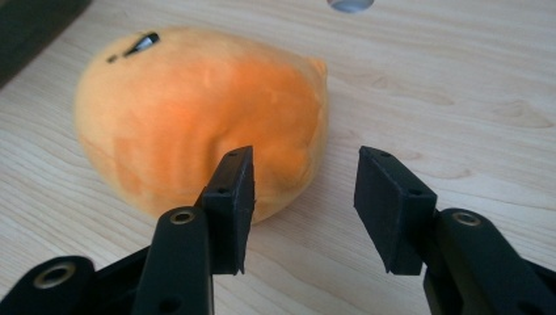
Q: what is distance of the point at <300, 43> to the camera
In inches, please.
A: Approx. 10.9 in.
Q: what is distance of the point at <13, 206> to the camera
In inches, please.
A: Approx. 8.7 in.
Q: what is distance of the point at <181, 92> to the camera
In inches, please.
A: Approx. 5.4 in.
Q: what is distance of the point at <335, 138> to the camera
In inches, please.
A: Approx. 8.7 in.
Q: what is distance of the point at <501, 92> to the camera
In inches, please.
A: Approx. 8.9 in.
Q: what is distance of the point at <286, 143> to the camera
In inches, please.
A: Approx. 5.9 in.
